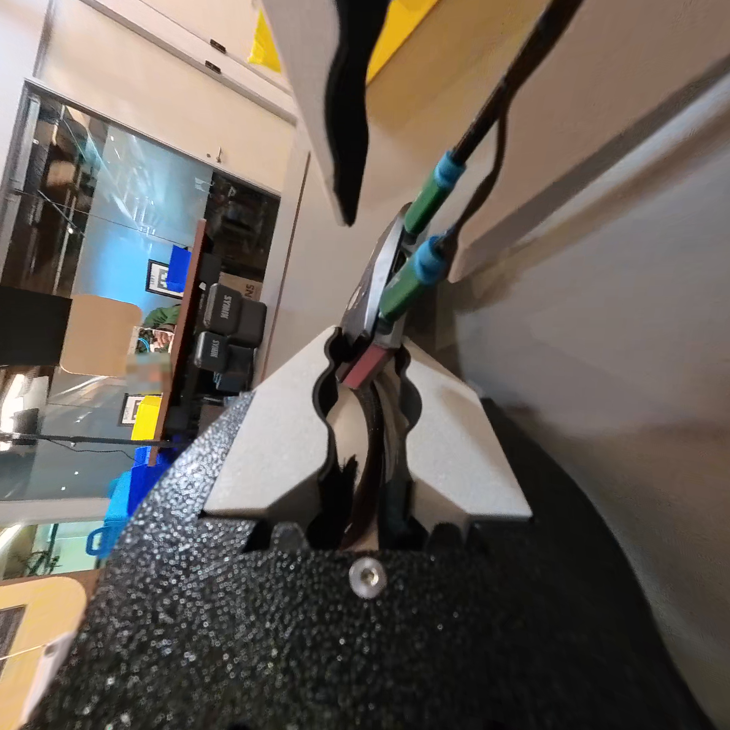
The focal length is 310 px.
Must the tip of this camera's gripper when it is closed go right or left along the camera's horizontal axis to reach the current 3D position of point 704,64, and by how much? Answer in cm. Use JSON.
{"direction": "right", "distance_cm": 4.1}

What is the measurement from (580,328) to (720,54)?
0.232 feet

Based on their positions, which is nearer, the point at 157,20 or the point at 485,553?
the point at 485,553

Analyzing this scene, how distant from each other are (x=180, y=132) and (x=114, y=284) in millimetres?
1767

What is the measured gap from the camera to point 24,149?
107.67 inches

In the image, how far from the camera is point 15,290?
1109 millimetres

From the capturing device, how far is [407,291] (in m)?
0.108

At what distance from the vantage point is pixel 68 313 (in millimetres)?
1256

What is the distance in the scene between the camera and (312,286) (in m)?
0.336

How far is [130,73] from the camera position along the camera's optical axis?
303.0 centimetres

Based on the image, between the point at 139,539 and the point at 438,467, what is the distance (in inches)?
2.46

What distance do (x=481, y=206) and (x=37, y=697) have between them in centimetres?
55.8

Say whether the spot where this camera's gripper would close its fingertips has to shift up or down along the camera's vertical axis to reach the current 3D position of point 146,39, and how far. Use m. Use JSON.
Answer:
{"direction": "up", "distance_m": 3.256}

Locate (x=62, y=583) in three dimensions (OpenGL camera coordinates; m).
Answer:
(-0.374, -0.271, -0.379)

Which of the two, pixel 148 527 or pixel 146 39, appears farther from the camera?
pixel 146 39

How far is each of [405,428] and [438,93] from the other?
0.206m

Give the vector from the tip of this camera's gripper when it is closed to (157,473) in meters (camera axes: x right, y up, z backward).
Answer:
(-1.055, -0.564, -1.402)

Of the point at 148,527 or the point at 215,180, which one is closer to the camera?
the point at 148,527

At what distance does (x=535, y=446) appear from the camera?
78mm

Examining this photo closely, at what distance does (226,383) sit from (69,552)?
4.405m

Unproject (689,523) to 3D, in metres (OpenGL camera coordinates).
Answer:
(0.073, -0.036, -0.069)

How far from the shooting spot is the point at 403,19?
226 mm

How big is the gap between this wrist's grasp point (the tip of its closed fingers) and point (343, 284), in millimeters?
126

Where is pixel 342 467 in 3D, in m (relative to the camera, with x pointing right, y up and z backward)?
(-0.015, -0.066, -0.199)

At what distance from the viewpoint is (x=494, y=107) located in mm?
101

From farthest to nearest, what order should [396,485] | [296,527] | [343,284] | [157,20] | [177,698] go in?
[157,20] > [343,284] > [396,485] > [296,527] > [177,698]

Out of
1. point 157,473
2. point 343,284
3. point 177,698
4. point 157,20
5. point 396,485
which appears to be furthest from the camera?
point 157,20
